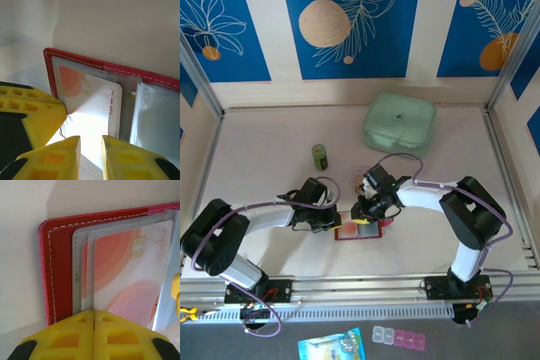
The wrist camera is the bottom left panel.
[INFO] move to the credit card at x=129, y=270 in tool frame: right by 1.8 cm, up by 2.1 cm, forward by 1.4 cm
